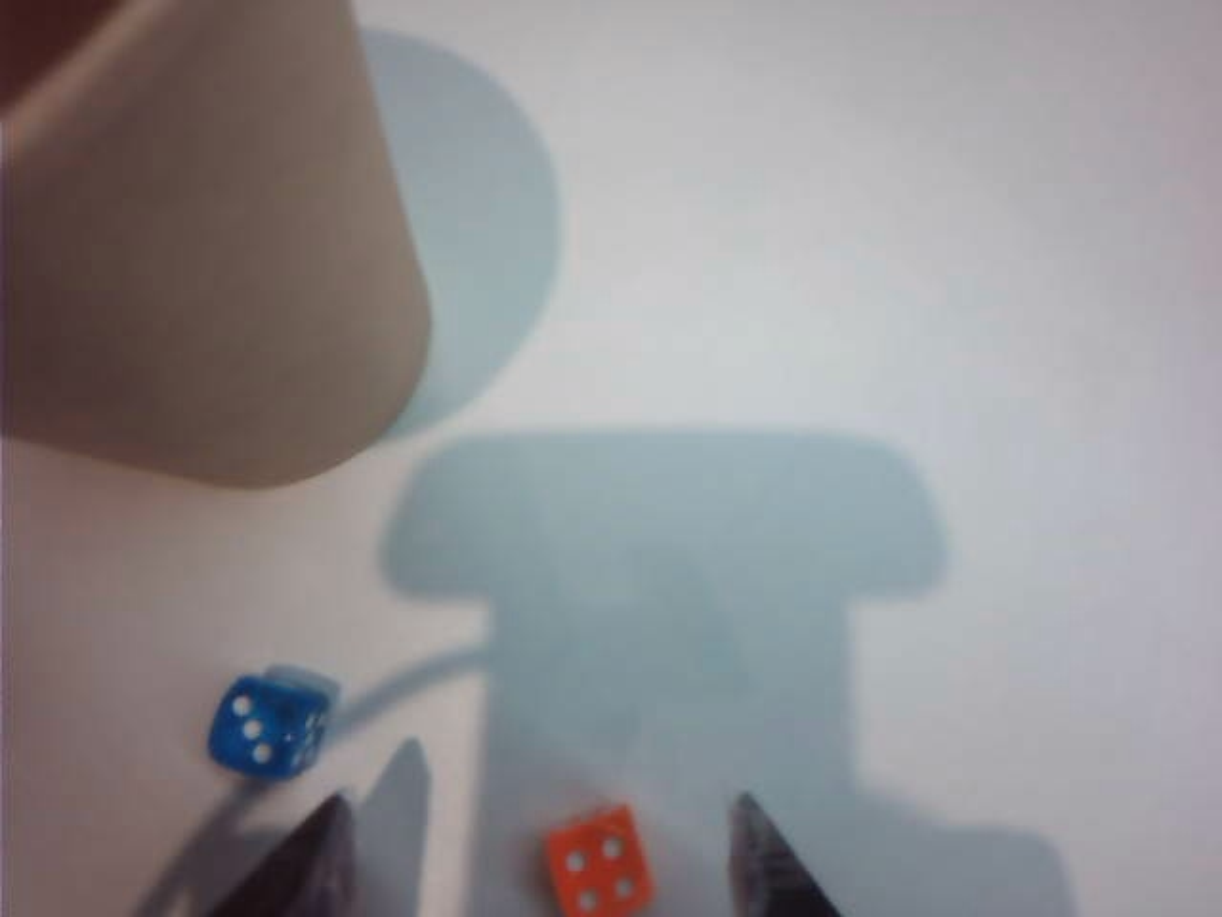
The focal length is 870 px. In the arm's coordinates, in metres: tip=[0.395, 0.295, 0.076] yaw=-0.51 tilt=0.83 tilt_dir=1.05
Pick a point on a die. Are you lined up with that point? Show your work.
Die: at (598, 864)
Going straight down, the gripper lands at: (562, 772)
Offset right in the picture ≈ 0.007 m
Offset up in the picture ≈ -0.011 m
Picture right, in the arm's axes = (cos(yaw), sin(yaw)) = (cos(-0.51), sin(-0.51)) = (0.873, -0.488)
Picture up, in the arm's axes = (-sin(yaw), cos(yaw)) = (0.488, 0.873)
Move = offset right × picture right + offset up × picture up = 0.007 × (0.873, -0.488) + (-0.011) × (0.488, 0.873) = (0.001, -0.013) m
New position = tip + move = (0.395, 0.295) + (0.001, -0.013) = (0.396, 0.282) m
Length of the move = √(0.001² + (-0.013)²) = 0.013 m
Lined up (within 0.02 m)? 0.013 < 0.02, so yes
